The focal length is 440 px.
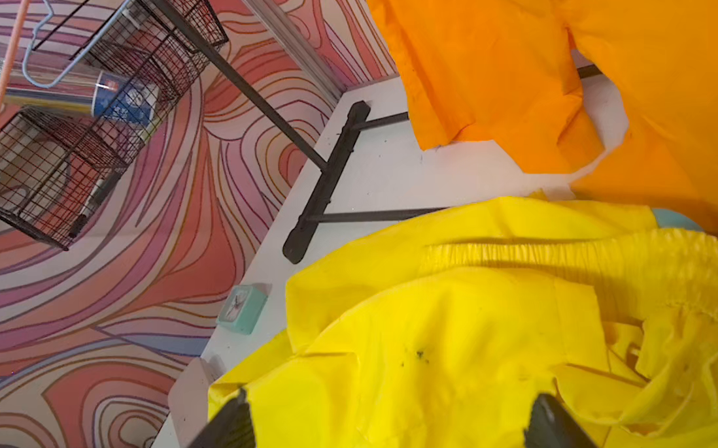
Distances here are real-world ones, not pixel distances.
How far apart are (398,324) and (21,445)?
65.0 cm

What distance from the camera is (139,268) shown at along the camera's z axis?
0.76m

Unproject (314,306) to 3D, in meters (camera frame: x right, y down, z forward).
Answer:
(-0.040, 0.069, 0.425)

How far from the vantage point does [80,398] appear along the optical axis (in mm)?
712

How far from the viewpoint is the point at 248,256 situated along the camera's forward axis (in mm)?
884

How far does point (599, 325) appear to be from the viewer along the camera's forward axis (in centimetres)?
22.5

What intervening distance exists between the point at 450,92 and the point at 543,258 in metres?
0.33

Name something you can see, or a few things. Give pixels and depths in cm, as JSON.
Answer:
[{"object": "yellow shorts", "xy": [465, 335], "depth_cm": 26.3}]

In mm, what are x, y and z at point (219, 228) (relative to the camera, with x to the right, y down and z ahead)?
(-255, 2, 844)

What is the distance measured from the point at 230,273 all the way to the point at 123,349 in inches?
7.73

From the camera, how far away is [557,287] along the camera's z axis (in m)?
0.24

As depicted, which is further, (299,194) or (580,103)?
(299,194)

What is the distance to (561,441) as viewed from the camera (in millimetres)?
82

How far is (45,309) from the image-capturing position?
0.68m

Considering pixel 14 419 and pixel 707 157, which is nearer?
pixel 707 157

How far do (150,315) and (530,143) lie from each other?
646 millimetres

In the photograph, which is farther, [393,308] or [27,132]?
[27,132]

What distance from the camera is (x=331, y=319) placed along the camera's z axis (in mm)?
401
